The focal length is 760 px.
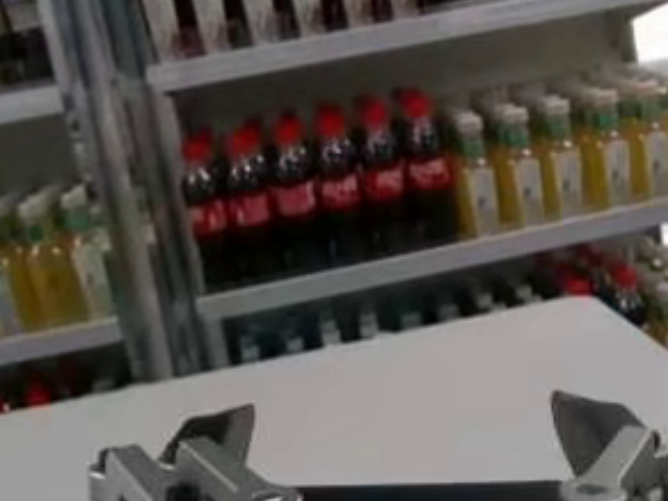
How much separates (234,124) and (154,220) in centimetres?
40.4

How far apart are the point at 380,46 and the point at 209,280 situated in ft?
1.490

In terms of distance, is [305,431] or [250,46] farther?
[250,46]

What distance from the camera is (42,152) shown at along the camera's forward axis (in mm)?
1477

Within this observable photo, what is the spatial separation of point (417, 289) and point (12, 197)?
2.373 ft

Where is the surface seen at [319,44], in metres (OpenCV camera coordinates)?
(-0.020, -0.312, 1.155)

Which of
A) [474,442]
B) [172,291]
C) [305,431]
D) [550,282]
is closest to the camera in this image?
[474,442]

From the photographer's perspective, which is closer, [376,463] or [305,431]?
[376,463]

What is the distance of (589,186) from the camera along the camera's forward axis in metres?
1.219

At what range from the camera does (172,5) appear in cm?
116.9

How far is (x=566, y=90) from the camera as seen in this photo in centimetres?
130.4

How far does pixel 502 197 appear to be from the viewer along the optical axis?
48.04 inches

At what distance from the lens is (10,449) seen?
0.602 meters

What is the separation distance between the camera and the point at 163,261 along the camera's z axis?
112.7cm

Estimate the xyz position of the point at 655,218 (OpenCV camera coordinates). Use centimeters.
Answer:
(52.7, -5.3, 120.4)

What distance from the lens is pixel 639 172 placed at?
121.0 centimetres

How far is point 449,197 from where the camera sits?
4.013 ft

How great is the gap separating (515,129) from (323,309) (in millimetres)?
484

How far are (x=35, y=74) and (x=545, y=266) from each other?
92.7 cm

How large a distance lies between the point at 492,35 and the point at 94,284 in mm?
887

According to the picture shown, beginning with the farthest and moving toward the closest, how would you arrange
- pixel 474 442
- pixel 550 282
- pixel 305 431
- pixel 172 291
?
pixel 550 282
pixel 172 291
pixel 305 431
pixel 474 442

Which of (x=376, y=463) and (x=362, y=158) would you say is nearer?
(x=376, y=463)

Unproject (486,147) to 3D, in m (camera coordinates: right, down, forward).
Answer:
(0.252, -0.169, 1.233)
